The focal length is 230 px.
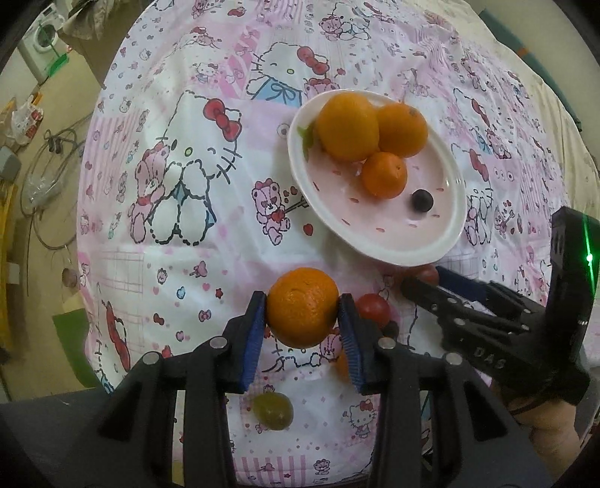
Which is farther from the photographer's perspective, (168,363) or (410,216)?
(410,216)

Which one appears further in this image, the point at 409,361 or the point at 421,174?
the point at 421,174

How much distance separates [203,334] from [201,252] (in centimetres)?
5.8

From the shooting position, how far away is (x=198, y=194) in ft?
0.495

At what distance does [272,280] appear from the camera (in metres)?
0.167

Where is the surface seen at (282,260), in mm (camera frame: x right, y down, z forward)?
(-14, 15, 172)

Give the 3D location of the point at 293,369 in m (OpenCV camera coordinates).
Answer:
(-0.006, 0.098, 0.157)

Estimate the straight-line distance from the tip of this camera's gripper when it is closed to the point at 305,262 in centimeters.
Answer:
5.1

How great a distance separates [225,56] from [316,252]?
0.237m

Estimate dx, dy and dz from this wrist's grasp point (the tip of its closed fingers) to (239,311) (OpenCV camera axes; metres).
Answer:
(-0.044, 0.016, 0.026)

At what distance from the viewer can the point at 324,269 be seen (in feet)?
0.596

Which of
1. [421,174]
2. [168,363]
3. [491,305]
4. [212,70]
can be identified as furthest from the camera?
[421,174]

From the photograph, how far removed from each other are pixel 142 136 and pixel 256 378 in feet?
0.754

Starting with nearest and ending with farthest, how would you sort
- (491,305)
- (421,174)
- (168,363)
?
(168,363) → (491,305) → (421,174)

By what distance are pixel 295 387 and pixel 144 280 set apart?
13.9 centimetres

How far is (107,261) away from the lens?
142mm

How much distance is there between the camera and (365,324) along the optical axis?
3.54 inches

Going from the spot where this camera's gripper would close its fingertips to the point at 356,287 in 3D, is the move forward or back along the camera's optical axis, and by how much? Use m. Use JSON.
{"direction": "forward", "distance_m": 0.055}

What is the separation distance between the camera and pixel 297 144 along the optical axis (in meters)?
0.184

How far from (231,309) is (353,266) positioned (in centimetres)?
10.3

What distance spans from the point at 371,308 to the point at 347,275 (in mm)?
34

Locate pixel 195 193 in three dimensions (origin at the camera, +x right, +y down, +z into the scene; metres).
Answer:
(-0.075, -0.033, 0.150)

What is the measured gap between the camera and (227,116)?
0.177m

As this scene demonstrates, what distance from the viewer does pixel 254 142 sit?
18.3cm

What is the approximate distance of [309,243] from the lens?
18.1cm

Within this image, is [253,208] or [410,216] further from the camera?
[410,216]

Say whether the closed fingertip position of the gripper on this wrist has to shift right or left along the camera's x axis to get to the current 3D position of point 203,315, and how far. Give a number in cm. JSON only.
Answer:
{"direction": "left", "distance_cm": 6.8}
